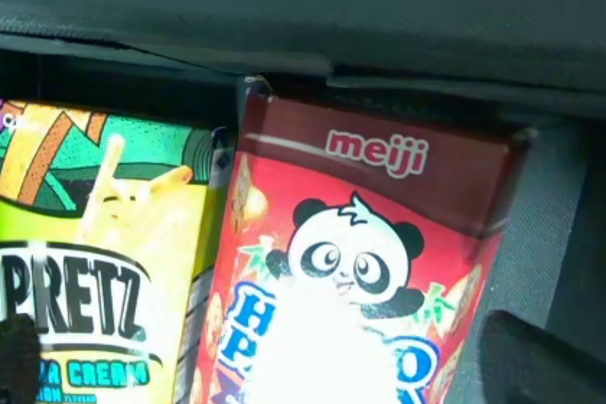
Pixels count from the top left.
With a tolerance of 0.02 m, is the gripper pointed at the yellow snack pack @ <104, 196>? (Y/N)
N.

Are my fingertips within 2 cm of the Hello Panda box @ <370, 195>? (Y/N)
N.

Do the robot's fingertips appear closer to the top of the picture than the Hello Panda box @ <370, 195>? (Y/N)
N.

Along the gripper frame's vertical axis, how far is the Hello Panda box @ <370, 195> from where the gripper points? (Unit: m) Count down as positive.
-0.021

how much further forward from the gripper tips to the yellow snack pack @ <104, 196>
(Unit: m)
0.058

